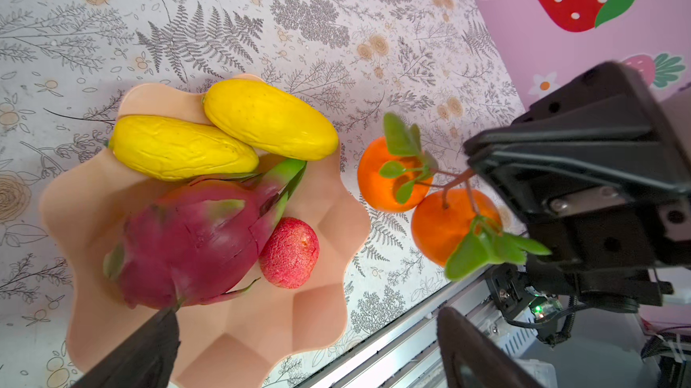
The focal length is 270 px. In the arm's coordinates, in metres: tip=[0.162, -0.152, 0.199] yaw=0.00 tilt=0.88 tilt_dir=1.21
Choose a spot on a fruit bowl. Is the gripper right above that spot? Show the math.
Fruit bowl: at (239, 334)
Where the gripper would land: (240, 293)
Offset right in the picture ≈ 0.009 m
Offset up in the picture ≈ -0.033 m
Picture right, in the arm's axes = (cos(yaw), sin(yaw)) = (cos(0.00), sin(0.00)) = (1.000, 0.000)
Picture up, in the arm's axes = (-sin(yaw), cos(yaw)) = (0.000, 1.000)
Move = offset right · picture right + offset up · picture up = 0.009 · (1.000, 0.000) + (-0.033) · (0.000, 1.000) = (0.009, -0.033) m
New position = tip + move = (0.162, -0.152) + (0.009, -0.033) = (0.171, -0.185) m
Distance to move = √(0.009² + (-0.033)²) = 0.034 m
Lined up (within 0.02 m)? 0.034 ≥ 0.02, so no
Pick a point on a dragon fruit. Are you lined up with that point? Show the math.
Dragon fruit: at (187, 250)
Where the gripper would land: (240, 293)
Offset right in the picture ≈ -0.042 m
Offset up in the picture ≈ 0.027 m
Picture right, in the arm's axes = (cos(yaw), sin(yaw)) = (cos(0.00), sin(0.00)) = (1.000, 0.000)
Picture up, in the arm's axes = (-sin(yaw), cos(yaw)) = (0.000, 1.000)
Move = offset right · picture right + offset up · picture up = -0.042 · (1.000, 0.000) + 0.027 · (0.000, 1.000) = (-0.042, 0.027) m
New position = tip + move = (0.162, -0.152) + (-0.042, 0.027) = (0.120, -0.125) m
Distance to move = √((-0.042)² + 0.027²) = 0.050 m
Lined up (within 0.02 m)? 0.050 ≥ 0.02, so no
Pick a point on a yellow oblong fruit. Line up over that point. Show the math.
Yellow oblong fruit: at (174, 150)
Where the gripper would land: (240, 293)
Offset right in the picture ≈ -0.061 m
Offset up in the picture ≈ 0.098 m
Picture right, in the arm's axes = (cos(yaw), sin(yaw)) = (cos(0.00), sin(0.00)) = (1.000, 0.000)
Picture up, in the arm's axes = (-sin(yaw), cos(yaw)) = (0.000, 1.000)
Move = offset right · picture right + offset up · picture up = -0.061 · (1.000, 0.000) + 0.098 · (0.000, 1.000) = (-0.061, 0.098) m
New position = tip + move = (0.162, -0.152) + (-0.061, 0.098) = (0.101, -0.054) m
Distance to move = √((-0.061)² + 0.098²) = 0.115 m
Lined up to begin with (within 0.02 m)? 0.115 ≥ 0.02, so no
